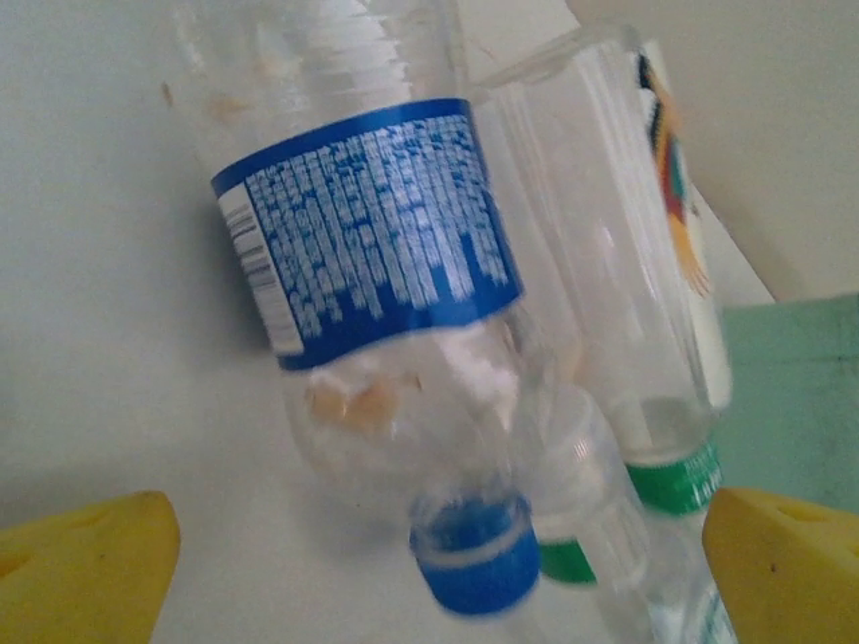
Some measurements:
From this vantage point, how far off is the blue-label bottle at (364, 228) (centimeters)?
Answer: about 9.1 centimeters
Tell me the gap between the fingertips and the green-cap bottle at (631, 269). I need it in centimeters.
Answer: about 9.5 centimeters
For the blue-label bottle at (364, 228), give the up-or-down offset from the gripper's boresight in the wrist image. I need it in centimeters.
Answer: up: 4.7 centimeters
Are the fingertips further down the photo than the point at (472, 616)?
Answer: no
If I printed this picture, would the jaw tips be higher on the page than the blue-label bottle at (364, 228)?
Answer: no
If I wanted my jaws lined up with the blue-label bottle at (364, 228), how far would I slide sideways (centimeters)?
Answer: left: 1.3 centimeters
